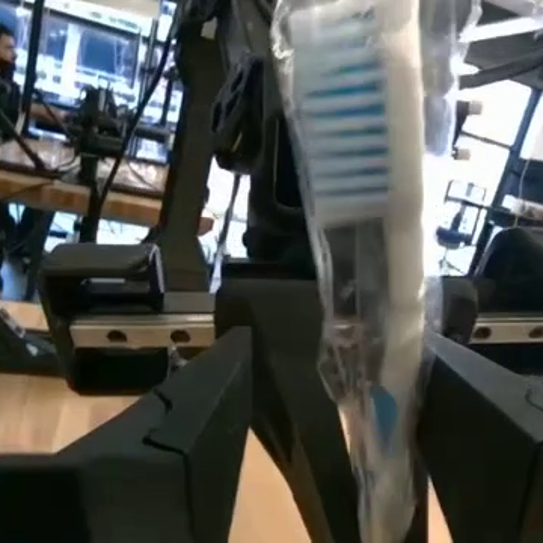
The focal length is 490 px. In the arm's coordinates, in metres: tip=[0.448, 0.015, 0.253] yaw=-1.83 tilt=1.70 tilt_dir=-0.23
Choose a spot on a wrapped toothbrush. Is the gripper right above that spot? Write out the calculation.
Wrapped toothbrush: at (374, 196)
Spot straight below the gripper: (312, 442)
Error right in the image ~ -0.002 m
Error up in the image ~ -0.015 m, after correcting for the viewing angle (in raw pixels, the point is above the landing spot)
Image right, in the arm's axes = (cos(yaw), sin(yaw)) = (cos(-1.83), sin(-1.83)) = (-0.256, -0.967)
Image up, in the arm's axes = (-sin(yaw), cos(yaw)) = (0.967, -0.256)
Move = error right * image right + error up * image up = -0.002 * (-0.256, -0.967) + (-0.015) * (0.967, -0.256) = (-0.014, 0.006) m
New position = tip + move = (0.448, 0.015) + (-0.014, 0.006) = (0.434, 0.021) m
Distance to move = sqrt((-0.014)**2 + 0.006**2) = 0.015 m
Lined up (within 0.02 m)? 0.015 < 0.02, so yes
